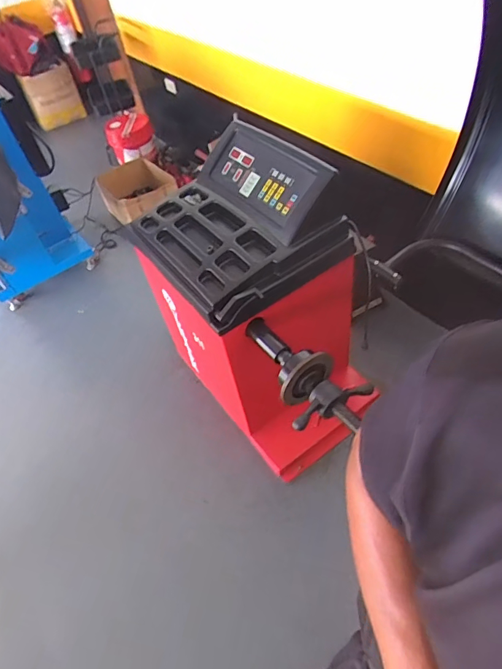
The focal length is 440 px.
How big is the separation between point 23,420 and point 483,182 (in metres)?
1.97

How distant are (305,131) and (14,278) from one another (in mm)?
1615

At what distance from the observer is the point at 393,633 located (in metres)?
0.38

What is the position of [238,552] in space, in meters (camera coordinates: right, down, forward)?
(-0.045, 0.774, 1.575)

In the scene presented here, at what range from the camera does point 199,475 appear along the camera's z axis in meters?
1.64

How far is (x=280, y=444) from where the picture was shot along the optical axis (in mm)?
1610

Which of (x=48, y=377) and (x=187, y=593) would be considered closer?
(x=187, y=593)

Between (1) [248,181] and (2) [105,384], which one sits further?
(2) [105,384]

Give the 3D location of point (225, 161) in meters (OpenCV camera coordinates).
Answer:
(-0.083, -0.568, 1.450)

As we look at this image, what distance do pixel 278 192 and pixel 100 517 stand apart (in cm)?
128.7

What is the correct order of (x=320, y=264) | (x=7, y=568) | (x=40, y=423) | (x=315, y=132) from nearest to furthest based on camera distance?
(x=320, y=264), (x=7, y=568), (x=40, y=423), (x=315, y=132)

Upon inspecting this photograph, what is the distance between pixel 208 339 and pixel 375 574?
112.7 centimetres

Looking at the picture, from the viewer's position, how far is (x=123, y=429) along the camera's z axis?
1.82 metres

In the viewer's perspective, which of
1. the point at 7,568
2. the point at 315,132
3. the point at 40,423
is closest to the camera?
the point at 7,568

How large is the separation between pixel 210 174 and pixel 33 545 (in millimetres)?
1413

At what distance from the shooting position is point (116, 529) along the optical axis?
160.1cm

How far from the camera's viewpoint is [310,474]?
1603 mm

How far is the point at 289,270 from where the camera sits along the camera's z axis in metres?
1.29

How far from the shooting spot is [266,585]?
1.54m

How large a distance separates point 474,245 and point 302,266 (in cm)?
72.9

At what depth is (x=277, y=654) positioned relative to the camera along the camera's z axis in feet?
4.76

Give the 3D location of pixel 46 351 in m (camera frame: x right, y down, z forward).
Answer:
(-0.975, 0.081, 2.116)
